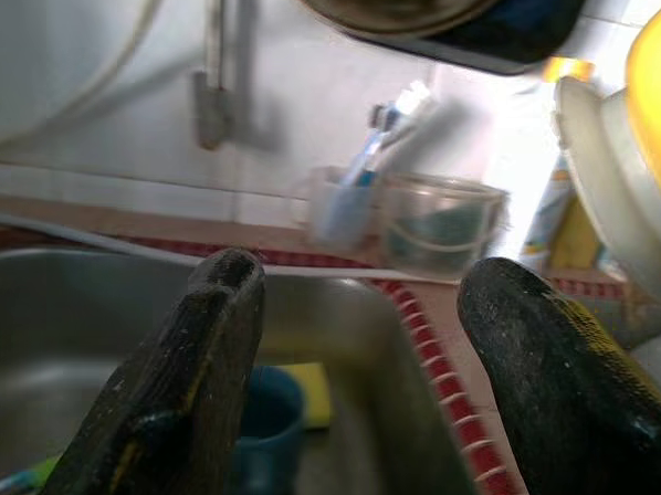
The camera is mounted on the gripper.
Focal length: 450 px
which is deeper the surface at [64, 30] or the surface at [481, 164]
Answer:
surface at [481, 164]
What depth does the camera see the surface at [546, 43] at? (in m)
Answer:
0.426
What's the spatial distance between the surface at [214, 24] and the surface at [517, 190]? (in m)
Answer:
0.329
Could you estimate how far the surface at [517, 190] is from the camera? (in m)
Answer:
0.443
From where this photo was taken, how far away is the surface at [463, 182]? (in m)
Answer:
0.501
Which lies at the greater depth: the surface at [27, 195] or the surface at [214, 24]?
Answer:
surface at [27, 195]
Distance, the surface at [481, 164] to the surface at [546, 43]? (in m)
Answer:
0.139
